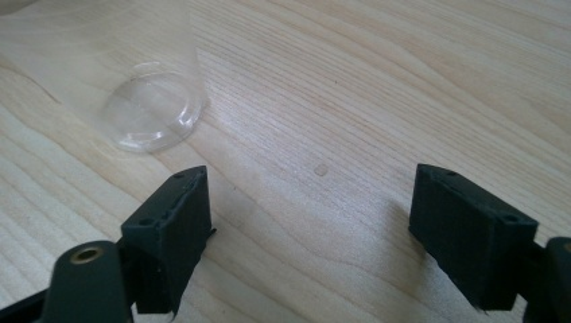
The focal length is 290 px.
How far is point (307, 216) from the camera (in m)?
0.104
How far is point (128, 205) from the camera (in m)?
0.106
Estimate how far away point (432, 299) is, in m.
0.091
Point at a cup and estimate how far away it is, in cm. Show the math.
Position in the image: (105, 50)
Edges: (28, 76), (199, 76)
Span in the image = 199 - 28 = 171 px
Physical span ~ 8.3 cm
Depth = focal length * physical span / span in the image = 290 * 8.3 / 171 = 14.1 cm
